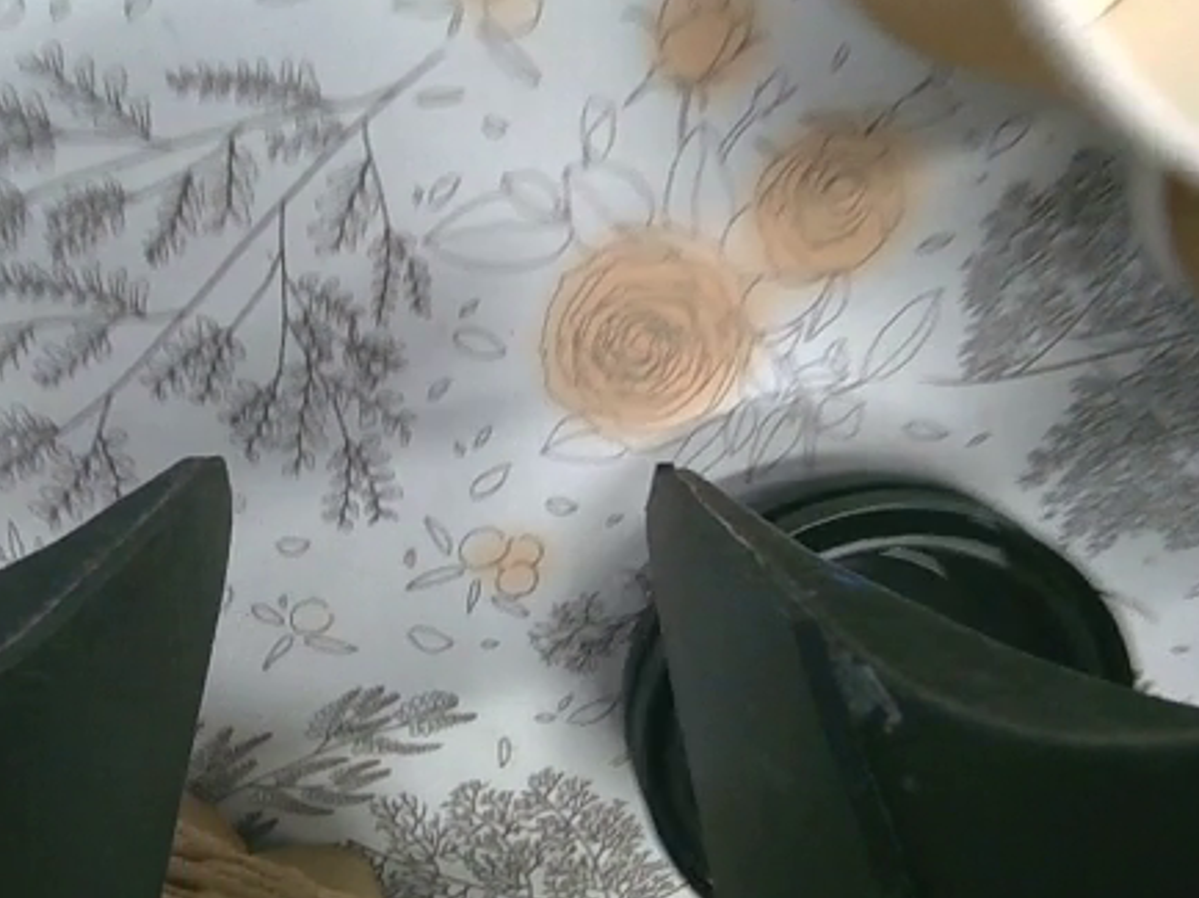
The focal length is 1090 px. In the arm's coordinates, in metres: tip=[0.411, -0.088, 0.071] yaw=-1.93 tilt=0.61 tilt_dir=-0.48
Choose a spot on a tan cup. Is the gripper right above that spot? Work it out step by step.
Tan cup: pixel (1026, 4)
Spot straight below the gripper: (418, 377)
Offset right in the image ≈ 0.052 m
Offset up in the image ≈ 0.062 m
Image right, in the arm's axes = (cos(yaw), sin(yaw)) = (cos(-1.93), sin(-1.93)) = (-0.352, -0.936)
Image up, in the arm's axes = (-sin(yaw), cos(yaw)) = (0.936, -0.352)
Move = offset right · image right + offset up · image up = 0.052 · (-0.352, -0.936) + 0.062 · (0.936, -0.352) = (0.040, -0.070) m
Goal = tip + move = (0.411, -0.088) + (0.040, -0.070) = (0.451, -0.158) m
Length of the move = √(0.040² + (-0.070)²) = 0.081 m
Lined up (within 0.02 m)? 0.081 ≥ 0.02, so no
